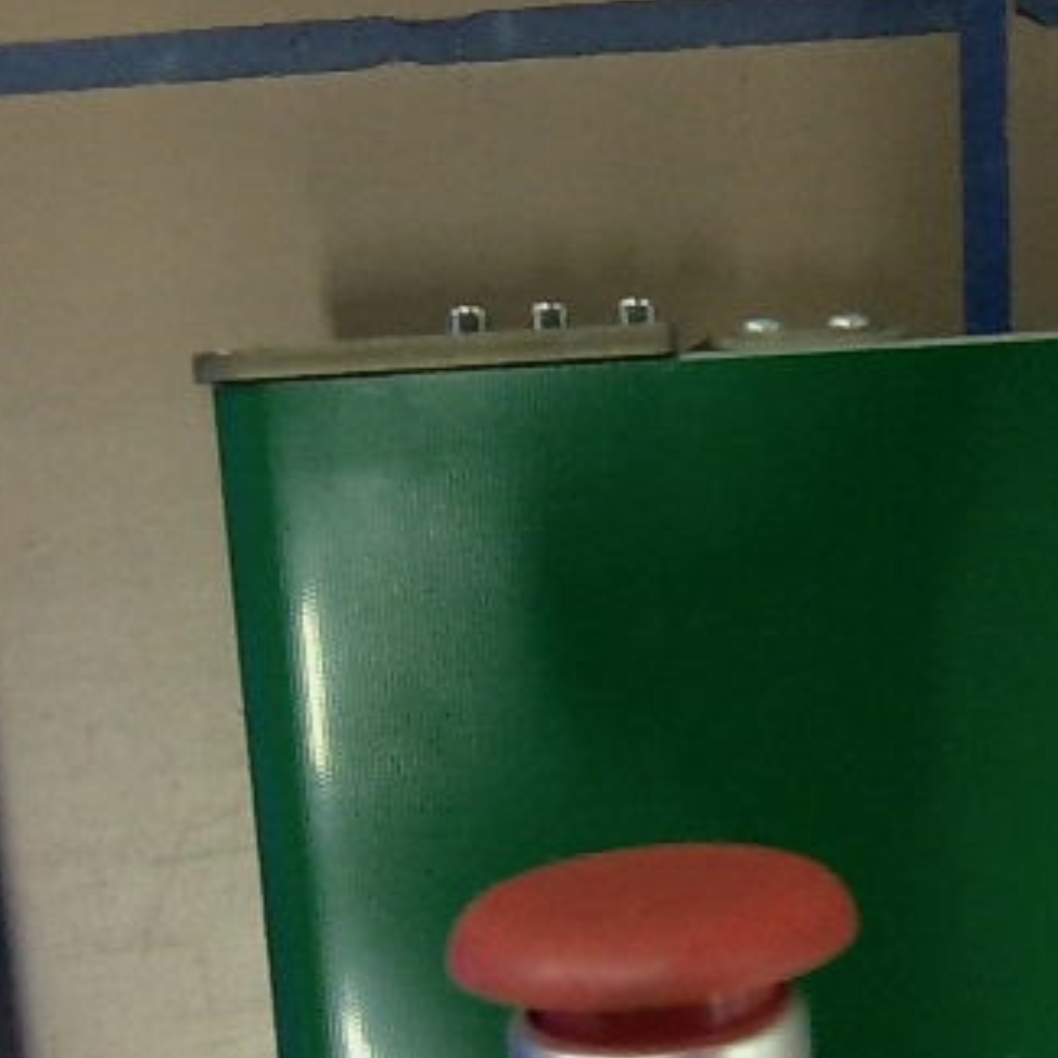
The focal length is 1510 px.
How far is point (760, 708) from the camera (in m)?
0.263
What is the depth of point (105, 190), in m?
0.314
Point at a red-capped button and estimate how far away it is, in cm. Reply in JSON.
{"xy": [642, 929], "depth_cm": 15.3}
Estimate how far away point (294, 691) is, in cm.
26.1
